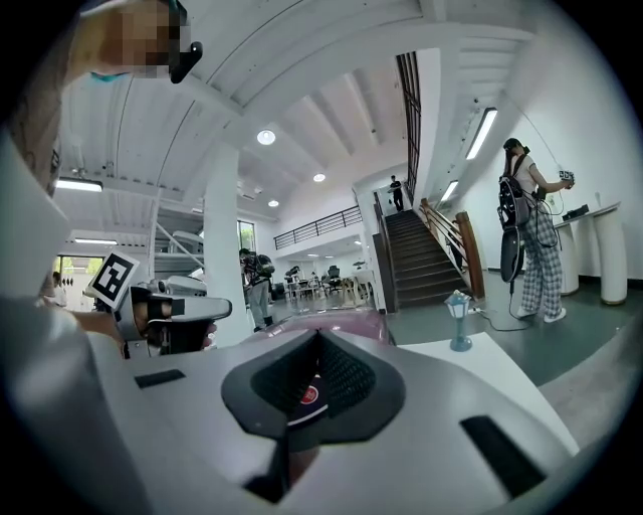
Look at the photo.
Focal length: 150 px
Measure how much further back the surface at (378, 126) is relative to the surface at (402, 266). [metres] approximately 1.85 meters
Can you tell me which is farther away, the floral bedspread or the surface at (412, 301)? floral bedspread not found
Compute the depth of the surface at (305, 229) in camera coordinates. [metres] approximately 7.86 meters
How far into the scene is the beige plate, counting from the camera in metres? beige plate not visible
